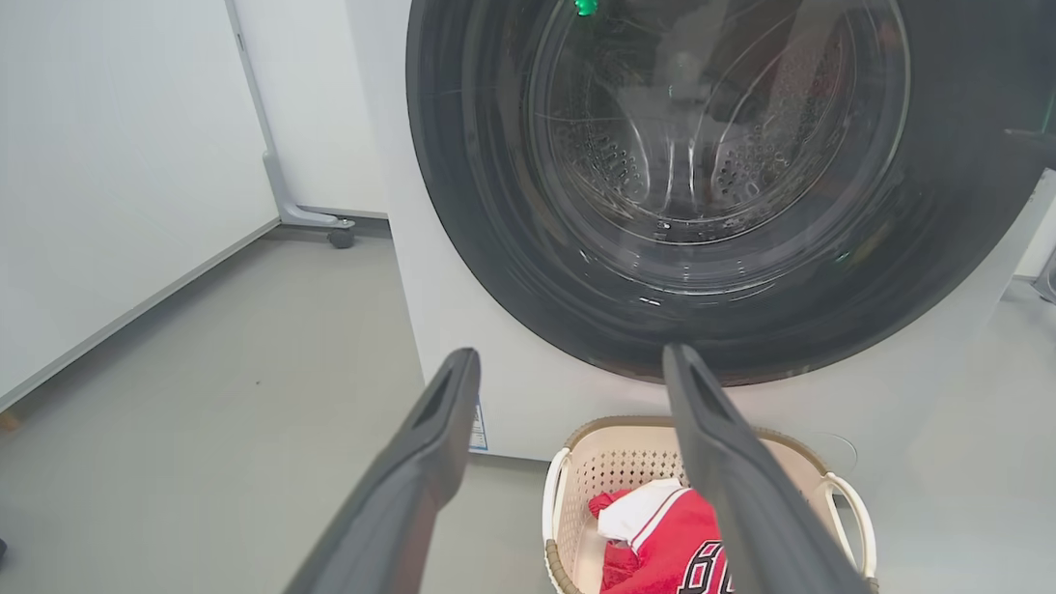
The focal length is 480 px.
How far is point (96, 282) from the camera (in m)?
0.731
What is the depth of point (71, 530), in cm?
53.9
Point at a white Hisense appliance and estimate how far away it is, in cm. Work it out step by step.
Location: (694, 118)
Edges: (389, 212), (1042, 212)
Size in the image = 1042 − 389 = 653 px
Physical size ≈ 54.2 cm
Distance = focal length × physical size ÷ size in the image = 480 × 54.2 ÷ 653 = 39.8 cm
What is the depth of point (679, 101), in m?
0.414
